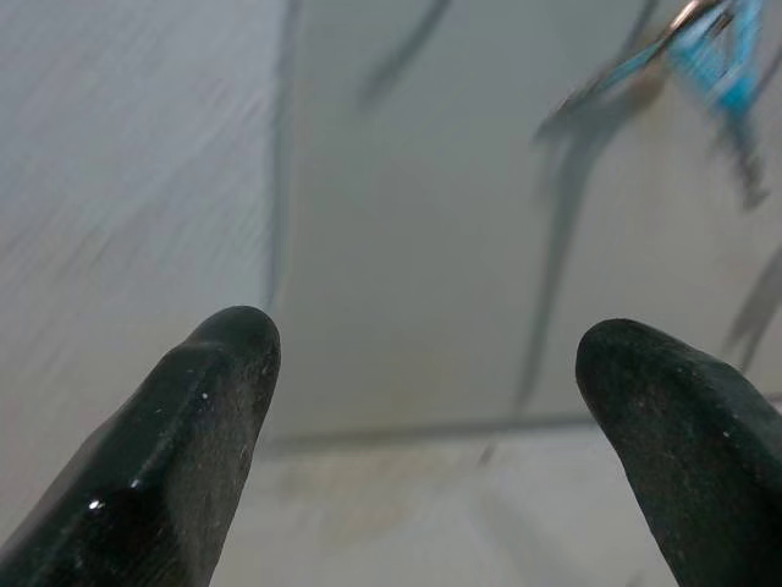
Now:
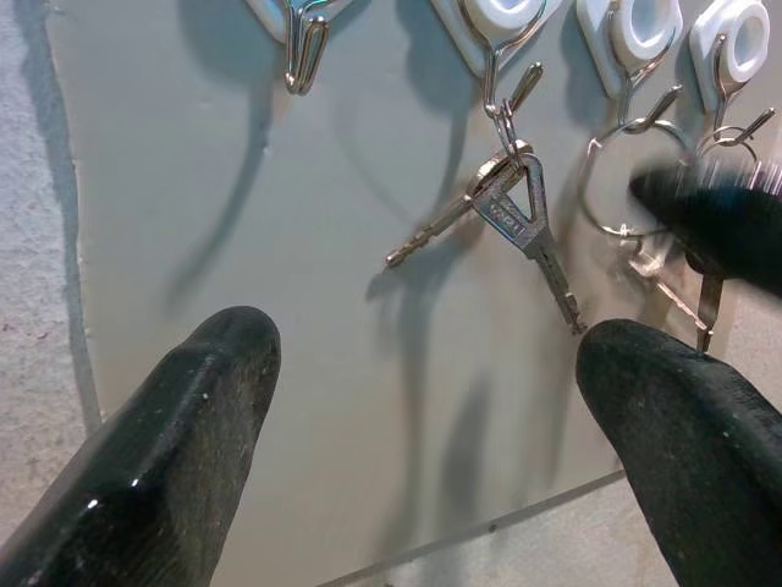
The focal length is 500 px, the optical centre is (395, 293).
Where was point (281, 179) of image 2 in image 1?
out of view
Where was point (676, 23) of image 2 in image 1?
out of view
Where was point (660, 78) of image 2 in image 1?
out of view
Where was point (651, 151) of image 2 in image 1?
out of view
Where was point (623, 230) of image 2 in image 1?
out of view
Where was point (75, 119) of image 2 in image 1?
out of view
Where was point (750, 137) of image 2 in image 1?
out of view
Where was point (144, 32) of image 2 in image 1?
out of view
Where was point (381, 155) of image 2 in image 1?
out of view
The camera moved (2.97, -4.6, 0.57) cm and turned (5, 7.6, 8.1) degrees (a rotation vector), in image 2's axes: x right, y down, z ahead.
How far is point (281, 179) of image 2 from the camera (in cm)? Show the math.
Match in image 1: out of view, so can't triangulate
Depth by eye ~ 13.4 cm
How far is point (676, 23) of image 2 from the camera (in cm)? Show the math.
Match in image 1: out of view, so can't triangulate
Depth by eye ~ 17.4 cm
